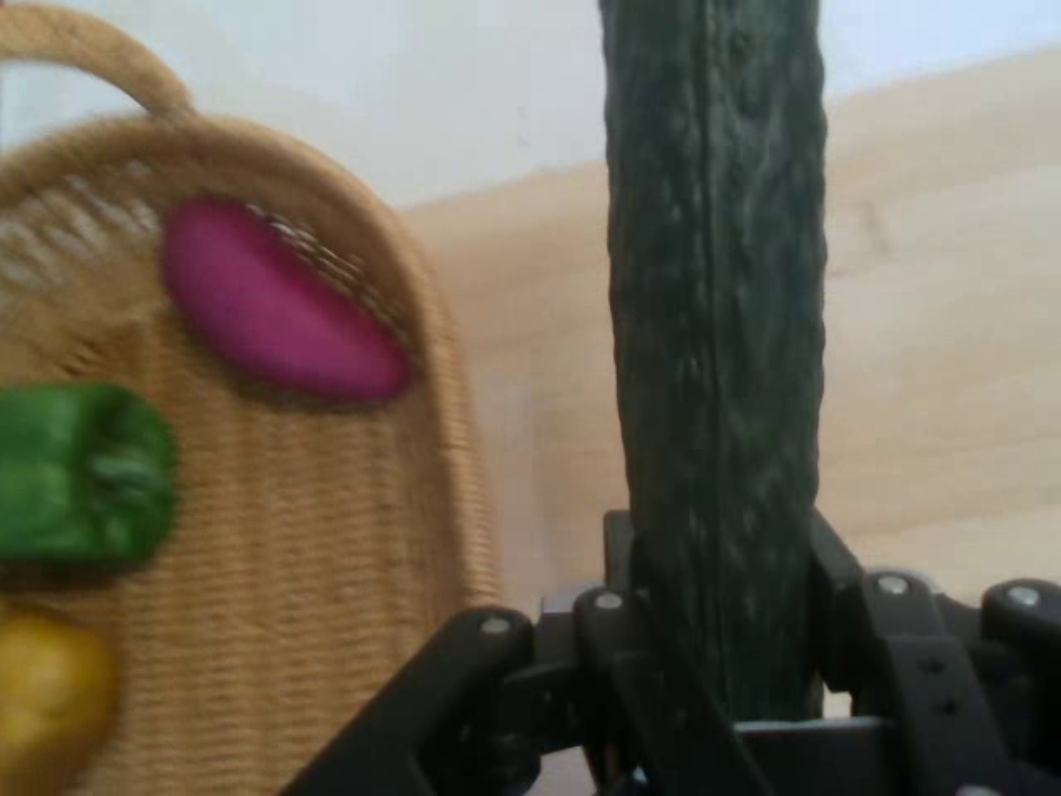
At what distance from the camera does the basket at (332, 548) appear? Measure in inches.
14.8
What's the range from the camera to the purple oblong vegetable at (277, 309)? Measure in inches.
14.2
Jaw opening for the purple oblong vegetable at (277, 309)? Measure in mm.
47
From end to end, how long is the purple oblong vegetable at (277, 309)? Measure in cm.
10.6
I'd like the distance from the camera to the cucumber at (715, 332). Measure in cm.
13.9
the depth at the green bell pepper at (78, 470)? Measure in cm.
34.2
